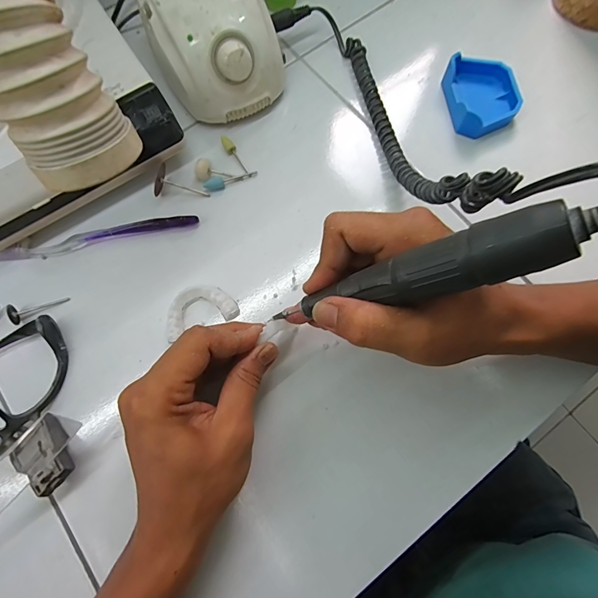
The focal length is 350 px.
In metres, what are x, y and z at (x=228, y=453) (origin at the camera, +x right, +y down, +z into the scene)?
(-0.042, 0.092, 0.207)

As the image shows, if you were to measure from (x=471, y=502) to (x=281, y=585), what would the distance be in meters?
0.300

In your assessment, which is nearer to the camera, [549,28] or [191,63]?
[191,63]

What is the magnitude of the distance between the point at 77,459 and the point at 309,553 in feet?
0.620

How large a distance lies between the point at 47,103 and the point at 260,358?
18.3cm

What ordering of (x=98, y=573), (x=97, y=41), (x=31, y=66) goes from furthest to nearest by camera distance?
(x=97, y=41) → (x=98, y=573) → (x=31, y=66)

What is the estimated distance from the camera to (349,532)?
0.822 ft

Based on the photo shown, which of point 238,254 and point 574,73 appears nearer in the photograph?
point 238,254

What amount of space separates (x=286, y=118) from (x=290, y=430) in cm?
29.2

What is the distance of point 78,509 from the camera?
261 mm

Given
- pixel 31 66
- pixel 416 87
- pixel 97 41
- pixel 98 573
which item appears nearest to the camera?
pixel 31 66

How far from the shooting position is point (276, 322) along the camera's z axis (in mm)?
255

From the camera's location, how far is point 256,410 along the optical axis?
27.2cm

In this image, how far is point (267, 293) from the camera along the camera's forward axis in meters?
0.299

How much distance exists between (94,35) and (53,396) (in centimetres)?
29.9

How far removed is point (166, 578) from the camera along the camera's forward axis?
0.194 metres

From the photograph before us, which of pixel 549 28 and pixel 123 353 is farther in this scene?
pixel 549 28

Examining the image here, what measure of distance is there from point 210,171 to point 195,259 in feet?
0.282

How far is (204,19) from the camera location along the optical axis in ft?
0.946

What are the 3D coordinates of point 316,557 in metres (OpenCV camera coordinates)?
(0.013, 0.183, 0.247)

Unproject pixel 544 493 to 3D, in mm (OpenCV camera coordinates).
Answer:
(317, 251, 452)

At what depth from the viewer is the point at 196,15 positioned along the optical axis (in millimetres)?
289

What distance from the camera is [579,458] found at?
40.23 inches
